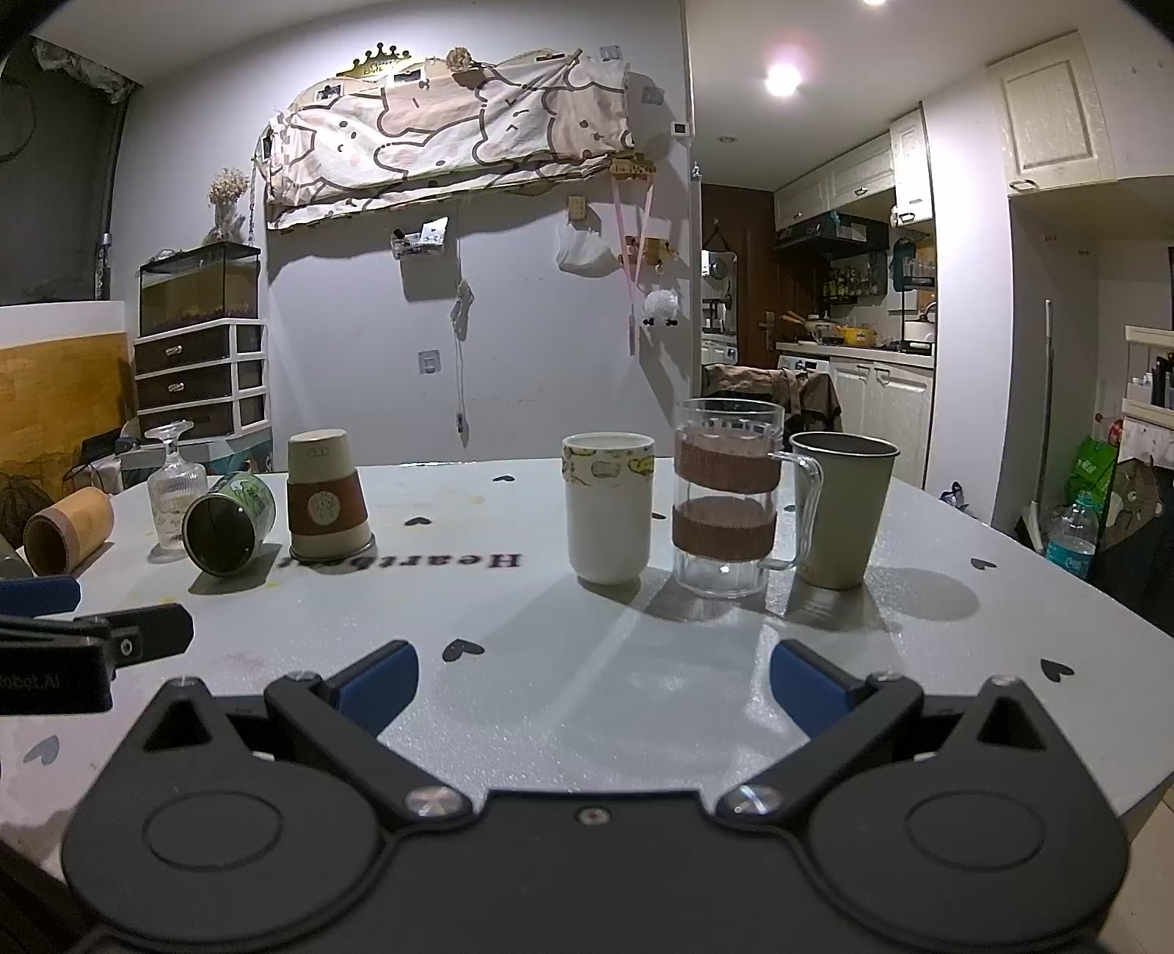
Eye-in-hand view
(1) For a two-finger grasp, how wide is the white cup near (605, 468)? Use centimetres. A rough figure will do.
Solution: 6 centimetres
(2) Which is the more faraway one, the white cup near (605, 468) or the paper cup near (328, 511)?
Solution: the paper cup
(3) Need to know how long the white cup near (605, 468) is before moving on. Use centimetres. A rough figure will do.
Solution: 11 centimetres
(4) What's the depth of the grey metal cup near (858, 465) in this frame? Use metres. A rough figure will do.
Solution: 0.33 metres
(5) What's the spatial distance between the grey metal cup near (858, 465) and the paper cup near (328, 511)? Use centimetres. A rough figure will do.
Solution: 41 centimetres
